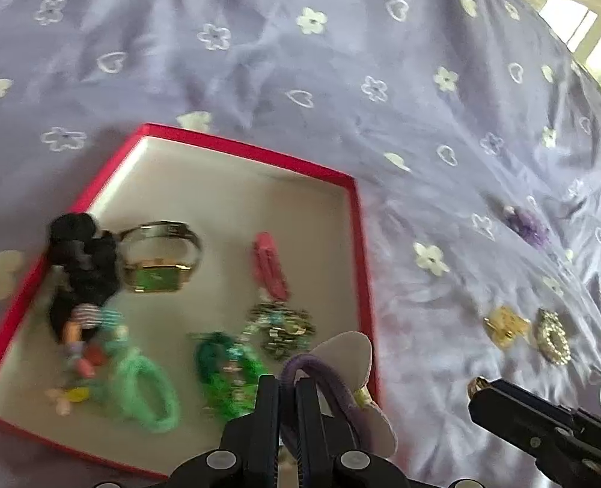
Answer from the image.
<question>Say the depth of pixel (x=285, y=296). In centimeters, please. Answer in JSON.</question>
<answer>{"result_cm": 24.8}</answer>
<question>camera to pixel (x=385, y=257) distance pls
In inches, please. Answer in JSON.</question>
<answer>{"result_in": 13.1}</answer>
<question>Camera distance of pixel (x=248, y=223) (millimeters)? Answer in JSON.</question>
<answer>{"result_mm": 300}</answer>
